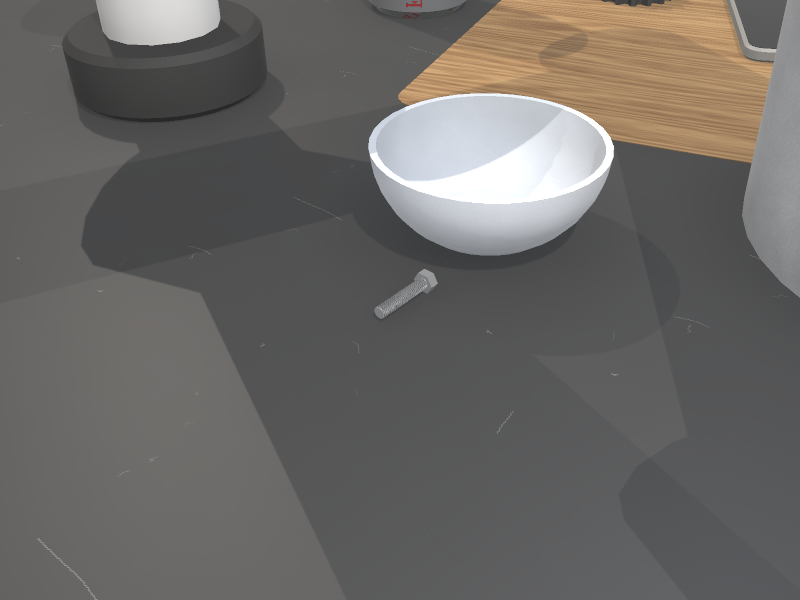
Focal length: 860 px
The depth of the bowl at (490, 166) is 39 centimeters.
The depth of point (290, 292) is 33 centimeters.
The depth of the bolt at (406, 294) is 32 centimeters.
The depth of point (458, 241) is 33 centimeters.
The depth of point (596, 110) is 46 centimeters.
